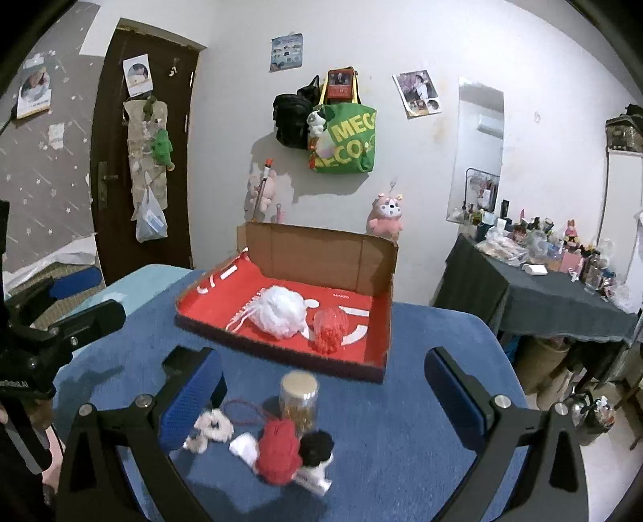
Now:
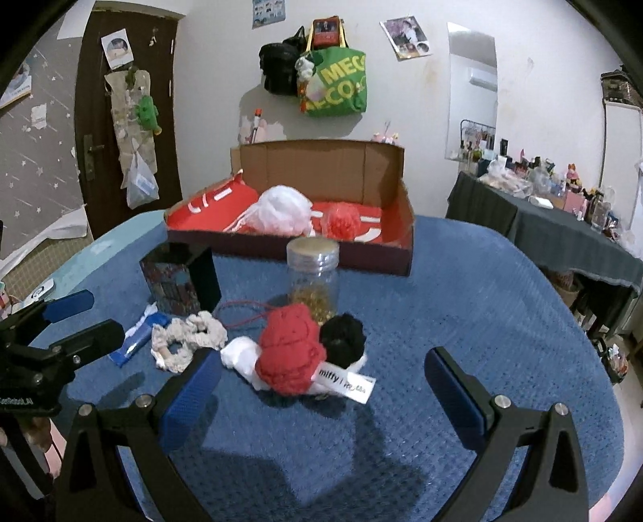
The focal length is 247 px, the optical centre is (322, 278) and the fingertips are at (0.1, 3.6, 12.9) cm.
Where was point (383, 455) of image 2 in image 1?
out of view
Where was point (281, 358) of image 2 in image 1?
[273, 463]
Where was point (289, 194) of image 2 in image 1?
[287, 298]
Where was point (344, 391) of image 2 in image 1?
[310, 487]
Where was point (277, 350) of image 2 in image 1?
[270, 457]
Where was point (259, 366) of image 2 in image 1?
[257, 464]
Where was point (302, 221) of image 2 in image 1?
[296, 323]
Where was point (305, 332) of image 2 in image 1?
[289, 448]
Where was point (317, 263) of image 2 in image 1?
[302, 399]
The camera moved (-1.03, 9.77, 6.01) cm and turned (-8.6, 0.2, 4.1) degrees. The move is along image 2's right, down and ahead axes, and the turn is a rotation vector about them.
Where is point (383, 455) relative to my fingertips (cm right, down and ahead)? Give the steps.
In image 1: out of view, so can't triangulate
Estimated depth ~ 12.0 cm
Right of the camera ~ 3.8 cm
Down from the camera ~ 10.9 cm
From the fingertips = (right, down, depth) - fingertips = (3.8, 10.9, 12.0) - (0.1, 3.6, 12.9) = (3.7, 7.3, -0.9) cm
Between the fingers? no
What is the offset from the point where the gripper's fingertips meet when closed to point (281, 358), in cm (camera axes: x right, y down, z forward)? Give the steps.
In image 1: (273, 463)
Lens distortion: too large to triangulate
Estimated depth ~ 13.6 cm
Right of the camera ~ -2.3 cm
Down from the camera ~ 4.6 cm
From the fingertips = (right, down, depth) - fingertips = (-2.3, 4.6, 13.6) - (0.1, 3.6, 12.9) = (-2.4, 1.0, 0.7) cm
Between the fingers? maybe
